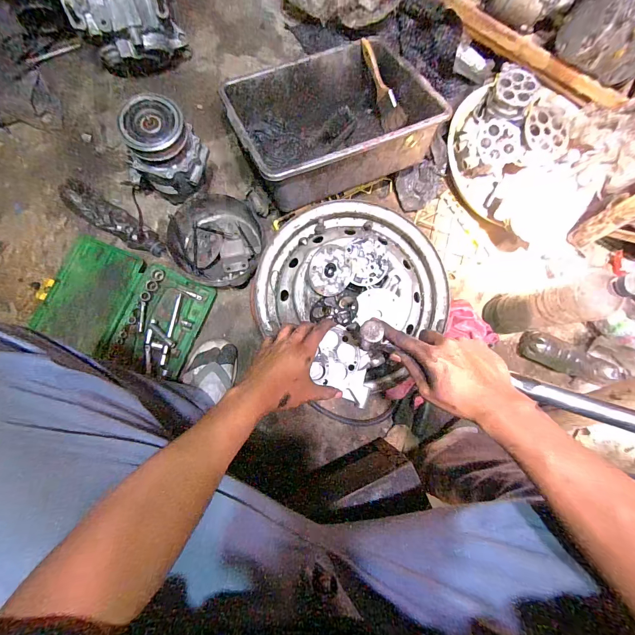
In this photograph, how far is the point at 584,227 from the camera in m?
0.781

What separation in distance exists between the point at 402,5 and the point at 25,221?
954 millimetres

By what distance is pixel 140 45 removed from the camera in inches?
27.04

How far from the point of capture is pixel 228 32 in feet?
2.679

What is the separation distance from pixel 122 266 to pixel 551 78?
1.059 metres

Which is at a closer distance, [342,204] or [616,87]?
[342,204]

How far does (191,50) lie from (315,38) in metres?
0.304

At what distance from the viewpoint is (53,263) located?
0.701 meters

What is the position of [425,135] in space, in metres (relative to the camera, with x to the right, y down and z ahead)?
(0.213, -0.358, 0.649)

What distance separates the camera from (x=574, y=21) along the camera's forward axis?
0.689 m

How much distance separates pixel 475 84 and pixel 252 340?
805 mm

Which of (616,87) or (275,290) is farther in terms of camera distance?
(616,87)

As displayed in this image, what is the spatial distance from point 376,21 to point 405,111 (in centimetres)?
25.6

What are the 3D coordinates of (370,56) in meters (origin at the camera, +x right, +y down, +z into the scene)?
(0.114, -0.566, 0.714)

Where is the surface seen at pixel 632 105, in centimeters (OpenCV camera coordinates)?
(67.9, -45.6, 71.0)

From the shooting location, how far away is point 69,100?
755 millimetres

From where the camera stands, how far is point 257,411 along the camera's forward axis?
377mm

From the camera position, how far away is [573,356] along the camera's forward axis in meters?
0.699

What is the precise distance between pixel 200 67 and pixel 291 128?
276 mm

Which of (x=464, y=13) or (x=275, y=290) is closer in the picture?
(x=275, y=290)

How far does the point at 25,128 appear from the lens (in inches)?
29.10
